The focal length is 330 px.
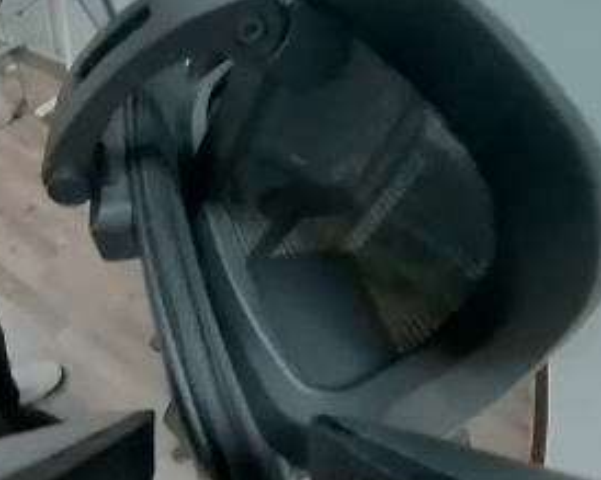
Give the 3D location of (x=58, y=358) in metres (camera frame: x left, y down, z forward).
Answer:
(0.826, 0.411, 0.914)

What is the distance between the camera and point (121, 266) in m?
1.200

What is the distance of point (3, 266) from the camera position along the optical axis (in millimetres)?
1000

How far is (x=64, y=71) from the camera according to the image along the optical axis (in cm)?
172.7

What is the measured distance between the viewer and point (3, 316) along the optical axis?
35.52 inches

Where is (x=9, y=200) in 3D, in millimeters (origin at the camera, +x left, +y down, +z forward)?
(1313, -198, 1165)

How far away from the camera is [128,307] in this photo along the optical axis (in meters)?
1.116

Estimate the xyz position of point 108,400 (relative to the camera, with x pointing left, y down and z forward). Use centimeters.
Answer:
(62.4, 53.5, 91.0)

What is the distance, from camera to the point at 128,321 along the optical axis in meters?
1.088

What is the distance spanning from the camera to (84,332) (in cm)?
100.2

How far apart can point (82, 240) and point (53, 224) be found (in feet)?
0.533

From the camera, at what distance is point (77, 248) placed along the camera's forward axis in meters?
1.169

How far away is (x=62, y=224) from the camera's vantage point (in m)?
1.202
